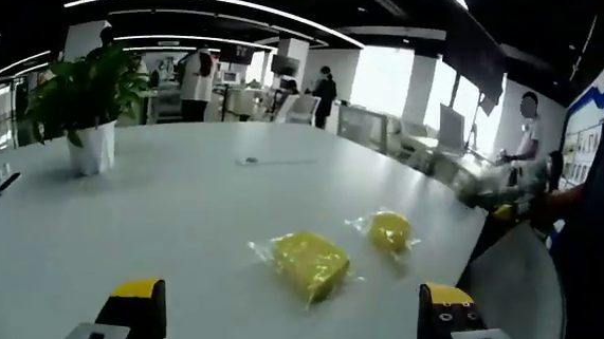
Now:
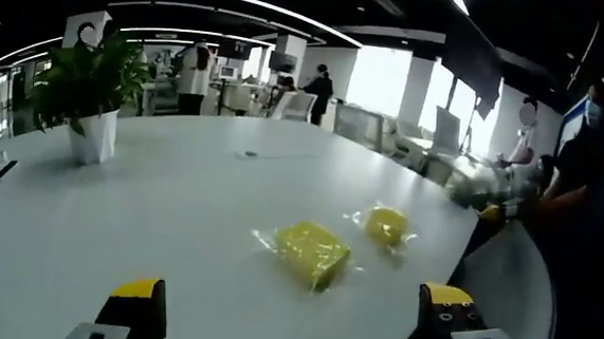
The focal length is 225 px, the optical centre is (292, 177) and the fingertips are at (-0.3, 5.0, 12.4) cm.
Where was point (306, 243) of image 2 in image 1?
[303, 255]
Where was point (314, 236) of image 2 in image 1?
[312, 246]
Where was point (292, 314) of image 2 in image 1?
[288, 327]
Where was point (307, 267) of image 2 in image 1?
[304, 280]
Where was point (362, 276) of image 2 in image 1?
[363, 285]
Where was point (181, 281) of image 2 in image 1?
[178, 291]
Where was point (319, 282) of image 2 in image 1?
[317, 294]
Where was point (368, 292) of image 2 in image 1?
[370, 302]
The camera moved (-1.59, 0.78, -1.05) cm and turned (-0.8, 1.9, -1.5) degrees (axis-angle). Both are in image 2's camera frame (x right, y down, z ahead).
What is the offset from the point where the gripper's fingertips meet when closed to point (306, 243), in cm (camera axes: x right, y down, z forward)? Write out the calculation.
Same point in image 1: (303, 255)
Lens distortion: small
With the camera's turn undone = (303, 255) rotated by (0.8, -1.9, 1.5) degrees = (294, 252)
Disparity in x = 294 - 306 = -12 px
Pixels from centre = 294 - 292 = 2 px
Depth = (focal length * move right - pixels from centre * move ahead) / disparity = (225 * (-1.59) - 2 * (-1.05)) / (-12) = (-357.75 - (-2.1)) / (-12) = -355.65 / (-12) = 29.6 cm
Right of the camera ≈ 1.8 cm
Down from the camera ≈ 9.1 cm
Offset = (right, down, depth) - fingertips = (1.8, 9.1, 29.6) - (-0.3, 5.0, 12.4) = (2.1, 4.1, 17.2) cm
If I closed now, would that point be between the fingertips? no
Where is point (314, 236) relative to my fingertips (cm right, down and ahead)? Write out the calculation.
Same point in image 1: (312, 246)
Lens distortion: small
With the camera's turn undone = (312, 246) rotated by (0.8, -1.9, 1.5) degrees = (303, 243)
Disparity in x = 303 - 314 = -11 px
Pixels from centre = 303 - 292 = 11 px
Depth = (focal length * move right - pixels from centre * move ahead) / disparity = (225 * (-1.59) - 11 * (-1.05)) / (-11) = (-357.75 - (-11.55)) / (-11) = -346.2 / (-11) = 31.5 cm
Right of the camera ≈ 3.2 cm
Down from the camera ≈ 8.5 cm
Offset = (right, down, depth) - fingertips = (3.2, 8.5, 31.5) - (-0.3, 5.0, 12.4) = (3.5, 3.5, 19.1) cm
If I closed now, would that point be between the fingertips? no
